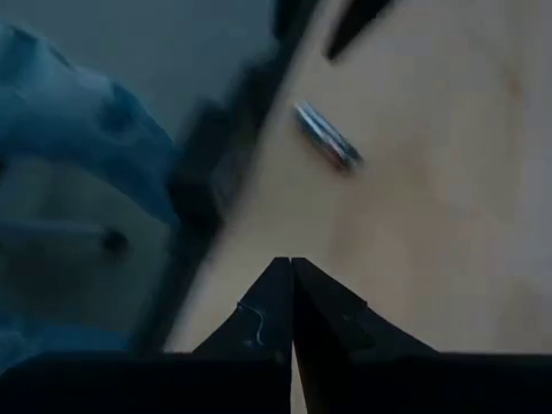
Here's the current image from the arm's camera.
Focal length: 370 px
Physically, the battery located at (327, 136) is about 5 centimeters in length.
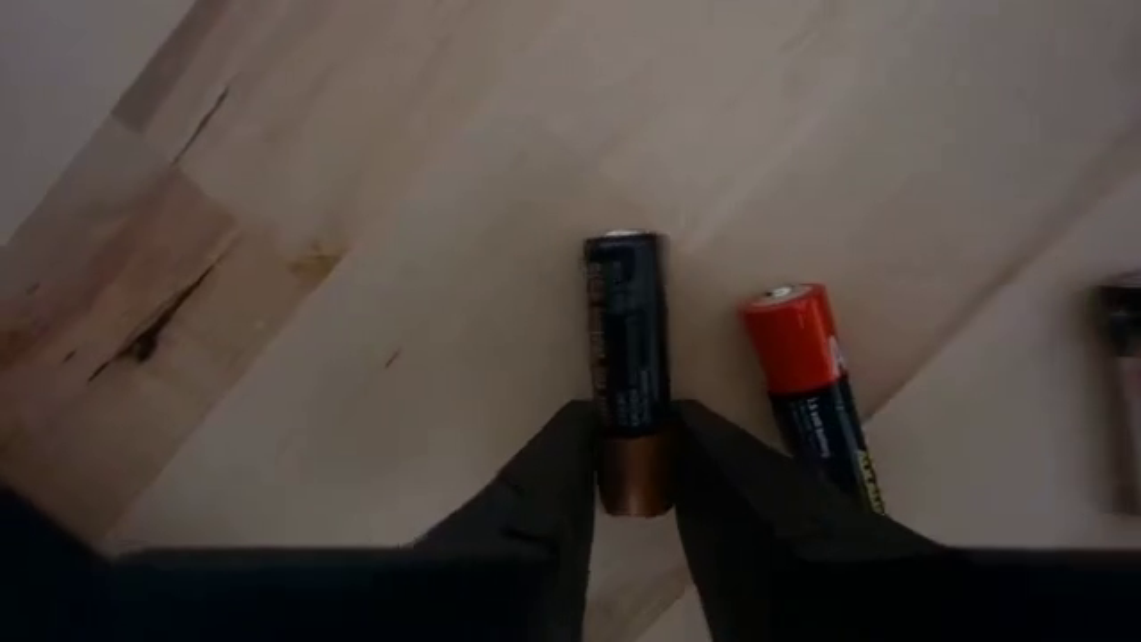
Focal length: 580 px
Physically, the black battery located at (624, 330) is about 5 centimeters in length.
